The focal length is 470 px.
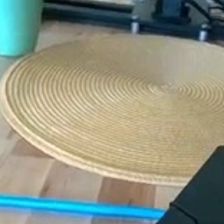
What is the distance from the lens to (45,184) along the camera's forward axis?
1.283 feet

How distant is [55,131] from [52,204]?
108 millimetres

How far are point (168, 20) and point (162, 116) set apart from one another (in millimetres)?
292

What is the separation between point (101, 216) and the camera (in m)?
0.36

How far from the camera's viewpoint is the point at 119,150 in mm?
437

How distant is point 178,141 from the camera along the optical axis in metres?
0.46

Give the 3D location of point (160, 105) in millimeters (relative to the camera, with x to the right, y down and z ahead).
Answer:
(55, -7, 521)

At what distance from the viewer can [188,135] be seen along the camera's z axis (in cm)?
46.4

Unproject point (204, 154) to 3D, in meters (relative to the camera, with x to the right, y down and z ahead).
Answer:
(0.088, 0.040, 0.435)

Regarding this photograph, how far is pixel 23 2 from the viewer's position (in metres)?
0.59

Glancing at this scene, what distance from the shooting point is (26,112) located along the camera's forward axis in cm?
49.1

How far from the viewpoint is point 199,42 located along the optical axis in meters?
0.73

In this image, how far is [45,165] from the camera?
414mm

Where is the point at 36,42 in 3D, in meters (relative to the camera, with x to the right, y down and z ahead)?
(-0.096, -0.094, 0.646)
